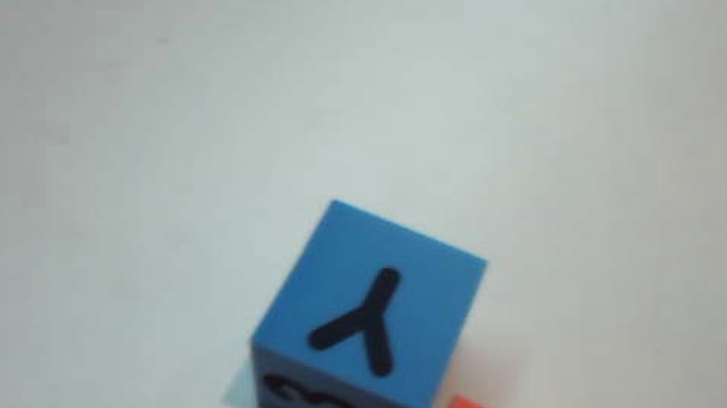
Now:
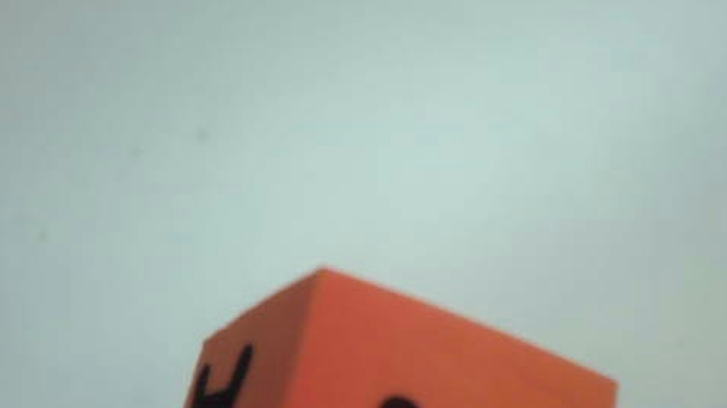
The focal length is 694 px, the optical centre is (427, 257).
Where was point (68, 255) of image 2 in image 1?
[94, 147]
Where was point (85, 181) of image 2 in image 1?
[89, 94]
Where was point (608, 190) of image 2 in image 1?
[518, 11]
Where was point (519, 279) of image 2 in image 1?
[459, 92]
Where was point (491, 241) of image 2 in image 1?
[429, 69]
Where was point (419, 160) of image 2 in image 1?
[353, 22]
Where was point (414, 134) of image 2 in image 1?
[343, 4]
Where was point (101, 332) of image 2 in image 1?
[138, 193]
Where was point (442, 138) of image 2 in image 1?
[367, 2]
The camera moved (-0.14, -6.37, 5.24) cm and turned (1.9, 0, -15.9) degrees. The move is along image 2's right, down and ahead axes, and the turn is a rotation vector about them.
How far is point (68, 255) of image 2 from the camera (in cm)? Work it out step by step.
Same point in image 1: (94, 147)
Lens distortion: small
Without the rotation = (94, 147) rotated by (-1.9, 0, 15.9) degrees = (136, 84)
Disparity in y = 84 − 255 = -171 px
Pixels from centre = 84 − 257 = -173 px
Depth = (focal length × move down − pixels from centre × move ahead) / disparity = (694 × (-6.37) − (-173) × 5.24) / (-171) = (-4420.78 − (-906.52)) / (-171) = -3514.26 / (-171) = 20.6 cm
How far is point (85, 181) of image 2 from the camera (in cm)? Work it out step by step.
Same point in image 1: (89, 94)
Lens distortion: small
Without the rotation = (89, 94) rotated by (-1.9, 0, 15.9) degrees = (146, 33)
Disparity in y = 33 − 181 = -148 px
Pixels from centre = 33 − 257 = -224 px
Depth = (focal length × move down − pixels from centre × move ahead) / disparity = (694 × (-6.37) − (-224) × 5.24) / (-148) = (-4420.78 − (-1173.76)) / (-148) = -3247.02 / (-148) = 21.9 cm
